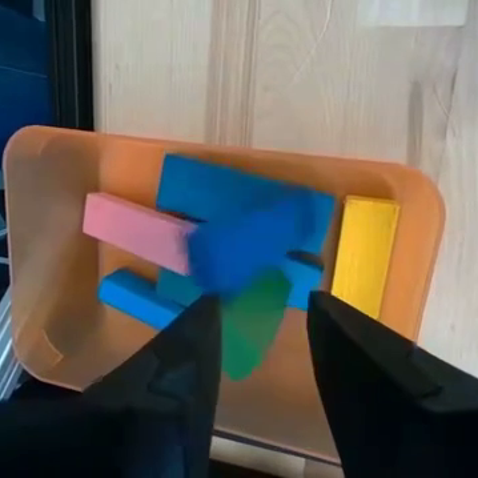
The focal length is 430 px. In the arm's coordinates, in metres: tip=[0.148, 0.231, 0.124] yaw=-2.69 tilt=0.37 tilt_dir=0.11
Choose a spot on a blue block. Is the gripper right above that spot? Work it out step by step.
Blue block: pixel (125, 290)
Going straight down, the gripper lands at: (327, 227)
Gap right in the image: about -0.106 m
Gap up in the image: about -0.042 m
Image right, in the arm's axes = (cos(yaw), sin(yaw)) = (cos(-2.69), sin(-2.69)) = (-0.900, -0.436)
Image up, in the arm's axes = (-sin(yaw), cos(yaw)) = (0.436, -0.900)
Move = gap right * image right + gap up * image up = -0.106 * (-0.900, -0.436) + (-0.042) * (0.436, -0.900) = (0.077, 0.084) m
Target = tip + move = (0.148, 0.231) + (0.077, 0.084) = (0.225, 0.315) m
Distance to move = sqrt(0.077^2 + 0.084^2) = 0.114 m
Lined up (within 0.02 m)? 0.114 >= 0.02, so no
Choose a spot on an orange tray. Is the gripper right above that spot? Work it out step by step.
Orange tray: pixel (77, 337)
Going straight down, the gripper lands at: (327, 227)
Gap right in the image: about -0.133 m
Gap up in the image: about -0.070 m
Image right, in the arm's axes = (cos(yaw), sin(yaw)) = (cos(-2.69), sin(-2.69)) = (-0.900, -0.436)
Image up, in the arm's axes = (-sin(yaw), cos(yaw)) = (0.436, -0.900)
Move = gap right * image right + gap up * image up = -0.133 * (-0.900, -0.436) + (-0.070) * (0.436, -0.900) = (0.089, 0.121) m
Target = tip + move = (0.148, 0.231) + (0.089, 0.121) = (0.237, 0.352) m
Distance to move = sqrt(0.089^2 + 0.121^2) = 0.150 m
Lined up (within 0.02 m)? 0.150 >= 0.02, so no
